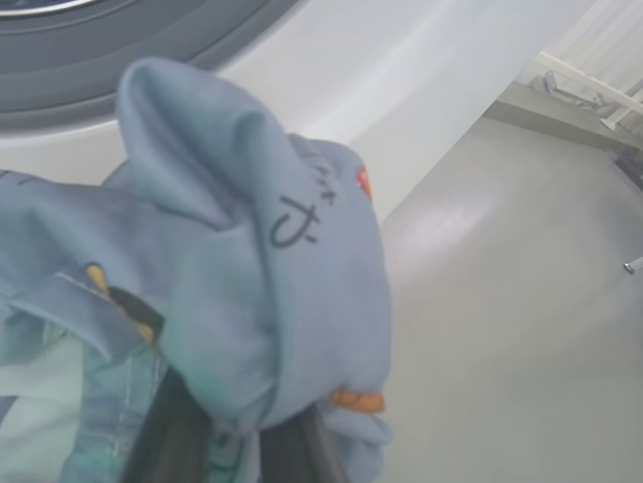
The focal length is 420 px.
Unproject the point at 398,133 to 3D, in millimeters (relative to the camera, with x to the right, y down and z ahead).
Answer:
(43, -61, 255)

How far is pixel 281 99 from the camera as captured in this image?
0.221 m

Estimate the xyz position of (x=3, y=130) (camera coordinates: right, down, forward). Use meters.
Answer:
(-0.137, -0.049, 0.162)

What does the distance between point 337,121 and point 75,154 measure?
5.40 inches

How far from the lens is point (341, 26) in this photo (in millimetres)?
202

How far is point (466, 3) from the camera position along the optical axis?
0.688 ft

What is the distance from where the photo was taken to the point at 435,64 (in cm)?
22.5

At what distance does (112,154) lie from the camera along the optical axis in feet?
0.654

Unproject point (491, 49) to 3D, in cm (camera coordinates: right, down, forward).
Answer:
(8.5, -9.8, 23.4)

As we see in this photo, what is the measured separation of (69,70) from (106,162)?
5.5cm

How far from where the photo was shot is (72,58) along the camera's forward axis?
0.515 feet

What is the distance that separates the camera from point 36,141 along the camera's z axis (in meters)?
0.174

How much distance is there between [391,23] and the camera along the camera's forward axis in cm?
21.1

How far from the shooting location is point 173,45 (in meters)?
0.168

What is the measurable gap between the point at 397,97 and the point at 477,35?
45 millimetres
